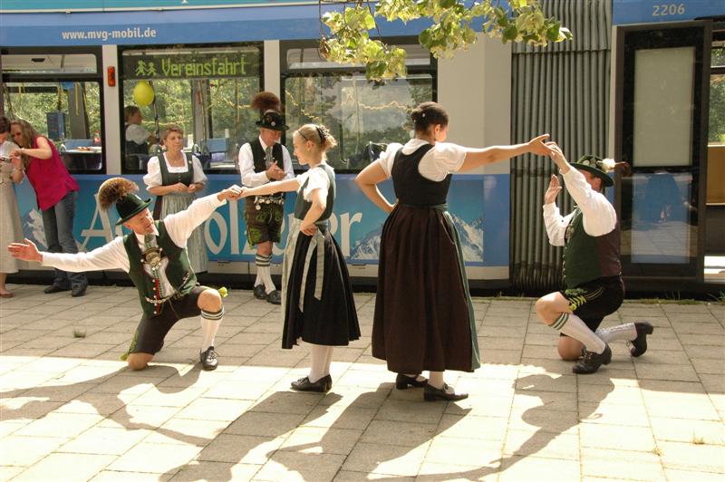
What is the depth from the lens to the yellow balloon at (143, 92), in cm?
969.5
